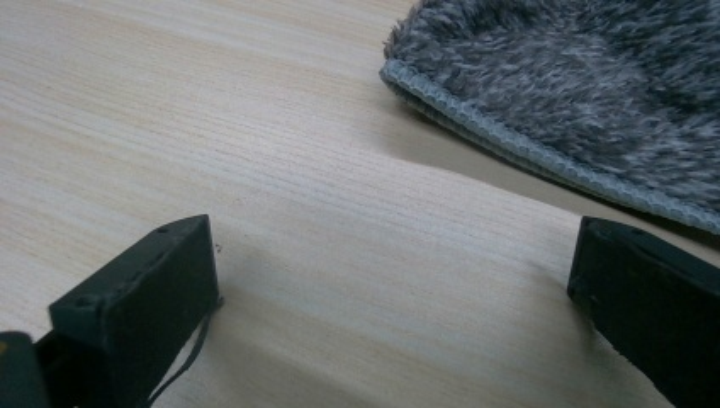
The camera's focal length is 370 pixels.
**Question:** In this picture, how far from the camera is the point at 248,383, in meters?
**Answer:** Roughly 0.087m.

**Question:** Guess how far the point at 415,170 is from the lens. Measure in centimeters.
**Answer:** 11.4cm, roughly.

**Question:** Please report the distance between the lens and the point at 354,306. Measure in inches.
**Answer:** It's about 3.7in away.

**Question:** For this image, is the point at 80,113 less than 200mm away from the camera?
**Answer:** yep

